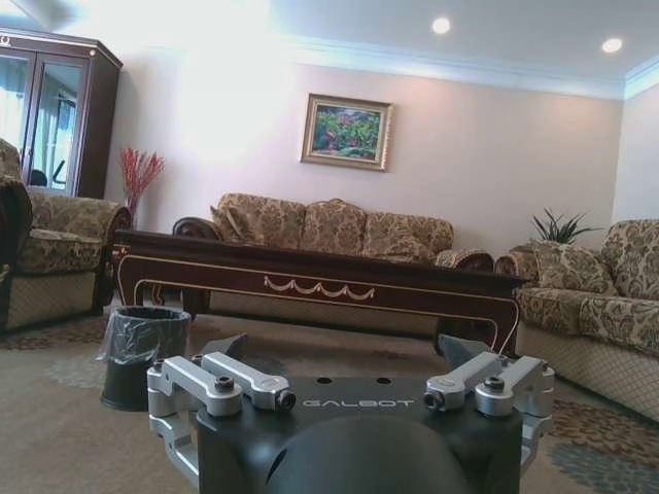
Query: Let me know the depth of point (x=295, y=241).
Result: 3.37 metres
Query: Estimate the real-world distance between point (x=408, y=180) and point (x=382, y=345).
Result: 1.84 metres
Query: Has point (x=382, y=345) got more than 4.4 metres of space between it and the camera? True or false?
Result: false
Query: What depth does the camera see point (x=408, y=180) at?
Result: 3.76 metres
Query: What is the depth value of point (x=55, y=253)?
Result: 1.79 metres
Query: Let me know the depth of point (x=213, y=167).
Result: 3.75 metres
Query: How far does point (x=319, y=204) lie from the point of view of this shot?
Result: 3.55 metres
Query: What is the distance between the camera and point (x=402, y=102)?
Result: 3.79 metres
